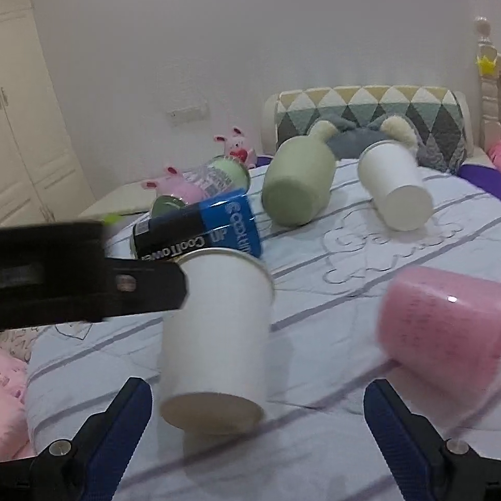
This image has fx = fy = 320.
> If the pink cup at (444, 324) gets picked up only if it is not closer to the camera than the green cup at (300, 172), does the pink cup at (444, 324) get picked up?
no
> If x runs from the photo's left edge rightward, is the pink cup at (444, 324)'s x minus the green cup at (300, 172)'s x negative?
no
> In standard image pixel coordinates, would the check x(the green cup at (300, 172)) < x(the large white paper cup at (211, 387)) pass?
no
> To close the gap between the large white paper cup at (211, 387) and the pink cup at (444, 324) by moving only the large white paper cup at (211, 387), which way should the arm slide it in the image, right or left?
right
